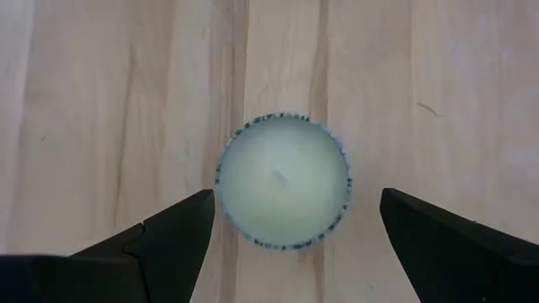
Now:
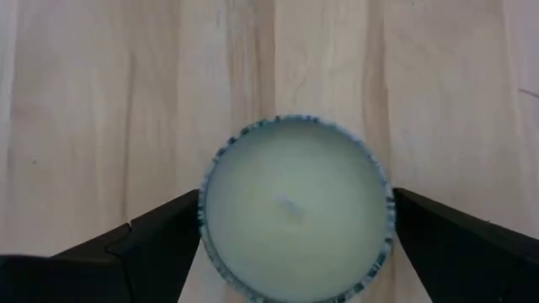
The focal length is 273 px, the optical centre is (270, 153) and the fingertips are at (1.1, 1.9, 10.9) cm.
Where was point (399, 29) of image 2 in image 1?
[340, 52]
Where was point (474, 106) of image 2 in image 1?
[387, 113]
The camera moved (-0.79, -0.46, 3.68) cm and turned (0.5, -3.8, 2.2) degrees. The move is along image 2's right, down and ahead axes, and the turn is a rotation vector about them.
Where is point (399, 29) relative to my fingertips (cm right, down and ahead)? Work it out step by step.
Same point in image 1: (340, 52)
Lens distortion: small
Corrected for the turn = (340, 52) rotated by (-0.5, 3.8, -2.2) degrees = (355, 50)
Parallax in x = 355 - 399 = -44 px
Pixels from centre = 355 - 270 = 85 px
Depth = (focal length × move right - pixels from centre × move ahead) / parallax = (273 × (-0.79) - 85 × 3.68) / (-44) = (-215.67 - 312.8) / (-44) = -528.47 / (-44) = 12.0 cm
Right of the camera = (x - centre x) × depth / focal length = (399 - 270) × 12.0 / 273 = 5.7 cm
Down from the camera = (y - centre y) × depth / focal length = (29 - 153) × 12.0 / 273 = -5.5 cm
Offset = (right, down, depth) - fingertips = (5.7, -5.5, 12.0) - (1.1, 1.9, 10.9) = (4.6, -7.4, 1.1) cm
Between the fingers? no
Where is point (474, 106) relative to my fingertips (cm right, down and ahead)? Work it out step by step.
Same point in image 1: (387, 113)
Lens distortion: small
Corrected for the turn = (387, 113) rotated by (-0.5, 3.8, -2.2) degrees = (407, 109)
Parallax in x = 407 - 474 = -67 px
Pixels from centre = 407 - 270 = 137 px
Depth = (focal length × move right - pixels from centre × move ahead) / parallax = (273 × (-0.79) - 137 × 3.68) / (-67) = (-215.67 - 504.16) / (-67) = -719.83 / (-67) = 10.7 cm
Right of the camera = (x - centre x) × depth / focal length = (474 - 270) × 10.7 / 273 = 8.0 cm
Down from the camera = (y - centre y) × depth / focal length = (106 - 153) × 10.7 / 273 = -1.8 cm
Offset = (right, down, depth) - fingertips = (8.0, -1.8, 10.7) - (1.1, 1.9, 10.9) = (6.9, -3.7, -0.2) cm
Between the fingers? no
